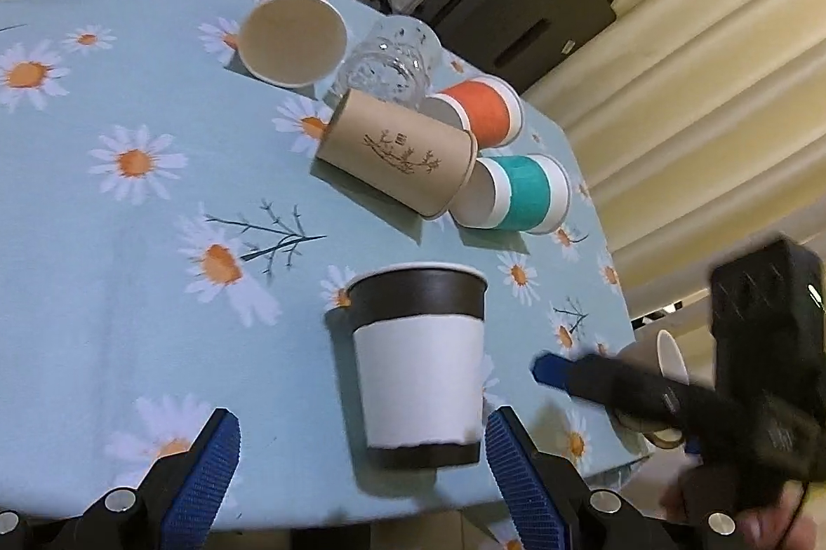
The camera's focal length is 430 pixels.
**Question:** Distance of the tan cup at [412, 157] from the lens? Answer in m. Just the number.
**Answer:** 0.254

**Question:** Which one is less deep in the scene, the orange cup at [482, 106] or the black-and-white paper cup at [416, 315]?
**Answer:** black-and-white paper cup

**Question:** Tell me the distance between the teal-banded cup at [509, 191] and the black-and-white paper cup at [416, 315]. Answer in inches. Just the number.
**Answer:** 6.6

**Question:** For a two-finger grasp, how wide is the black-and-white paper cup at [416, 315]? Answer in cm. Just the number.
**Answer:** 5.8

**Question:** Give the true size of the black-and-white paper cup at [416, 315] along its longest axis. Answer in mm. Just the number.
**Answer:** 91

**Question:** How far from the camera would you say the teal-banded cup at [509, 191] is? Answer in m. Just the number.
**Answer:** 0.304

